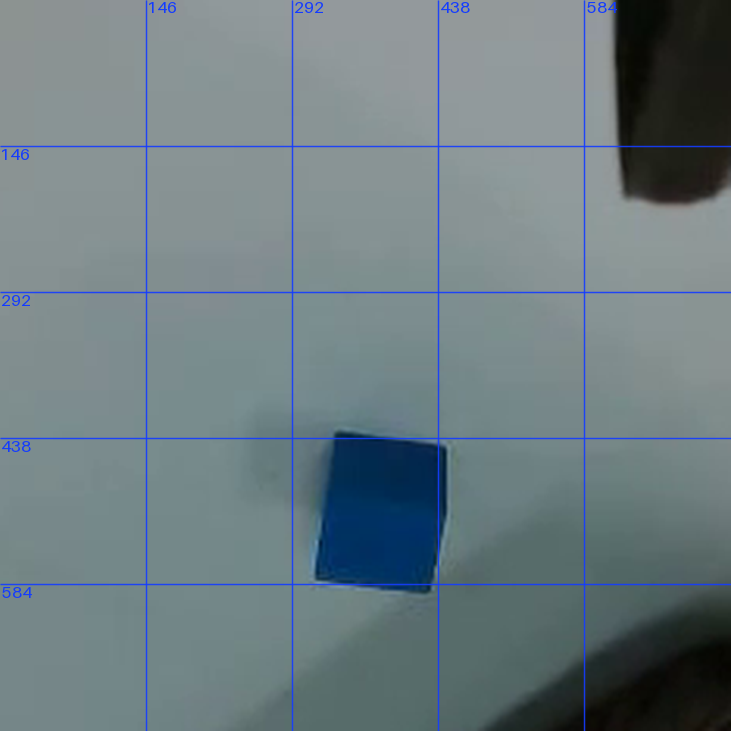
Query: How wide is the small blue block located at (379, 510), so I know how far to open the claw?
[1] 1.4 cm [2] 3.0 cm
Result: 2
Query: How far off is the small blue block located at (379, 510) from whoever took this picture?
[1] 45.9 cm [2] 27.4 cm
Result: 1
